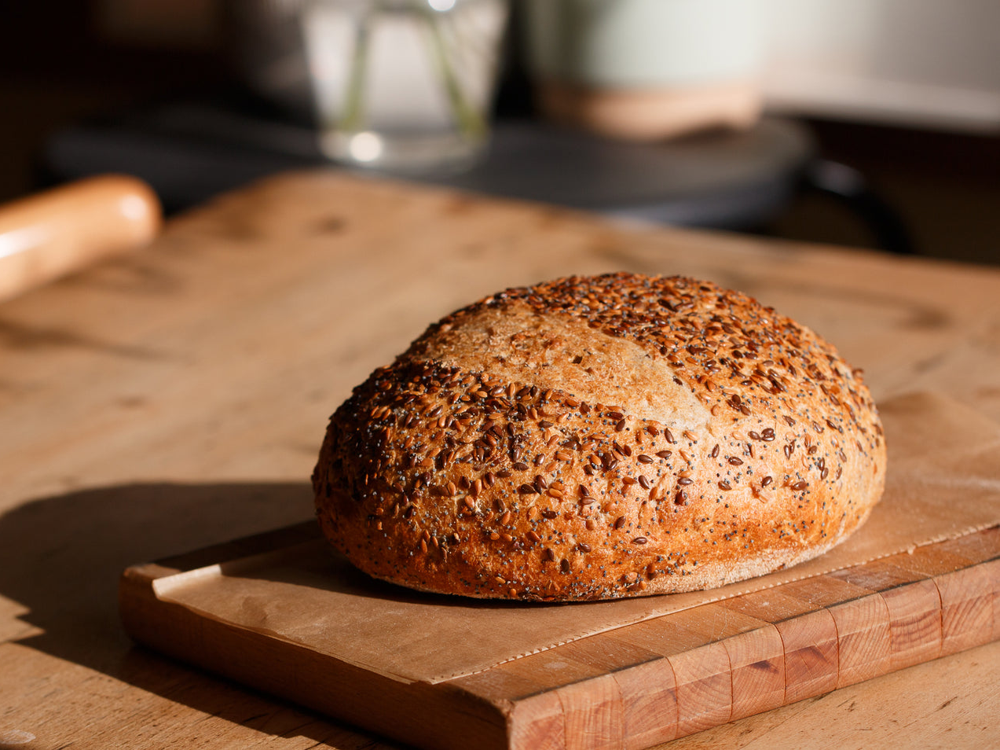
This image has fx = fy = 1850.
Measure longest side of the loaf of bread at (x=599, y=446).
20.5 centimetres
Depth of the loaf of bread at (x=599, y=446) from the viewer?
65.9 centimetres
